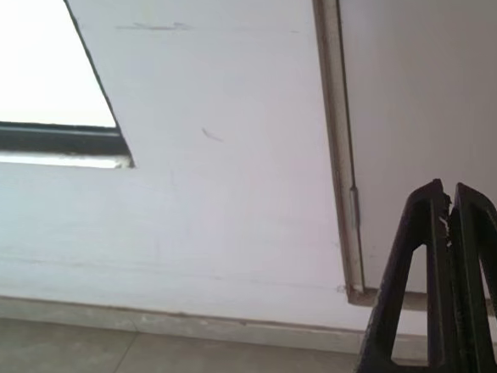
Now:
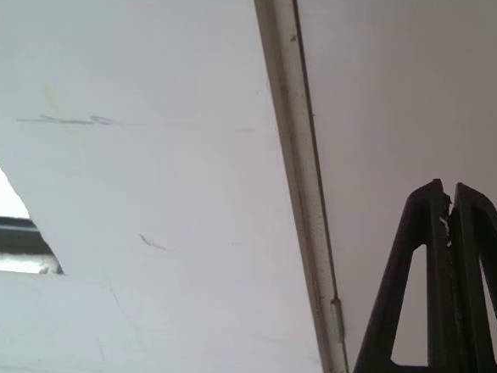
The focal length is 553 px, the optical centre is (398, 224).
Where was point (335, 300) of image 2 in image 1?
[353, 188]
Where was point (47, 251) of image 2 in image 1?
[122, 150]
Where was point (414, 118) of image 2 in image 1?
[417, 23]
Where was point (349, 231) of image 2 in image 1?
[366, 124]
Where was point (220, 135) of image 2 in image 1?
[271, 37]
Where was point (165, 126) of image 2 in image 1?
[230, 30]
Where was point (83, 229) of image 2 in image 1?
[156, 124]
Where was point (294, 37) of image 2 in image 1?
out of view
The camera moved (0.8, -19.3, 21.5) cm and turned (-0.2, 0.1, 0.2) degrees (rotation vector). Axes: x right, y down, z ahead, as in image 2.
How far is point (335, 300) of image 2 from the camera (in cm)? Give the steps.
Match in image 1: (353, 188)
Lens distortion: small
Corrected for the turn = (353, 188) rotated by (0.2, -0.1, -0.2) degrees = (352, 186)
Shift in y = 186 - 300 = -114 px
Pixels from centre = 186 - 224 = -38 px
Depth = (focal length × move down - pixels from centre × move ahead) / shift = (553 × (-19.3) - (-38) × 21.5) / (-114) = (-10672.9 - (-817)) / (-114) = -9855.9 / (-114) = 86.5 cm
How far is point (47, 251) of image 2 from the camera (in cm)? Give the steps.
Match in image 1: (122, 150)
Lens distortion: small
Corrected for the turn = (122, 150) rotated by (0.2, -0.1, -0.2) degrees = (120, 149)
Shift in y = 149 - 251 = -102 px
Pixels from centre = 149 - 224 = -75 px
Depth = (focal length × move down - pixels from centre × move ahead) / shift = (553 × (-19.3) - (-75) × 21.5) / (-102) = (-10672.9 - (-1612.5)) / (-102) = -9060.4 / (-102) = 88.8 cm
